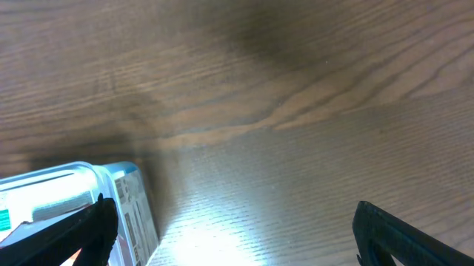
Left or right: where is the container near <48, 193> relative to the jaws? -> left
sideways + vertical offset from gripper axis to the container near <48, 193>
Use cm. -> 17.1cm left and 7.0cm down
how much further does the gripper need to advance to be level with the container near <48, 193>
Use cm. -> ~10.2cm
